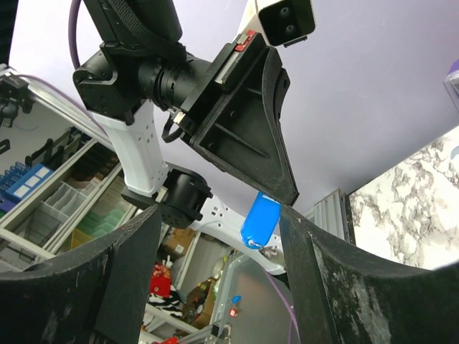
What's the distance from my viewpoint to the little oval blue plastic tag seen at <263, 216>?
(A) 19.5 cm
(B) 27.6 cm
(A) 19.5 cm

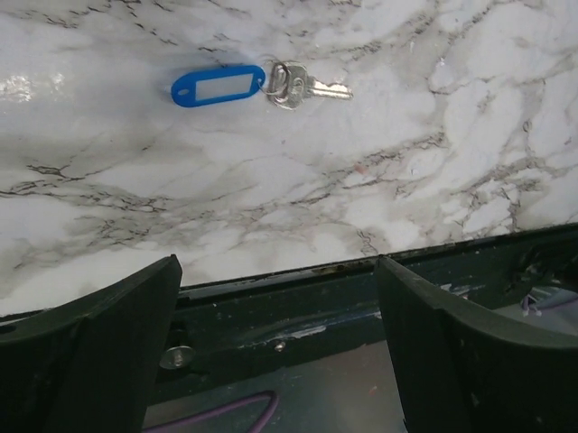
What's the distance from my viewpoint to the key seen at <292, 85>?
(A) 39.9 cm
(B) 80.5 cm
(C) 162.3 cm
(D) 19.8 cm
(D) 19.8 cm

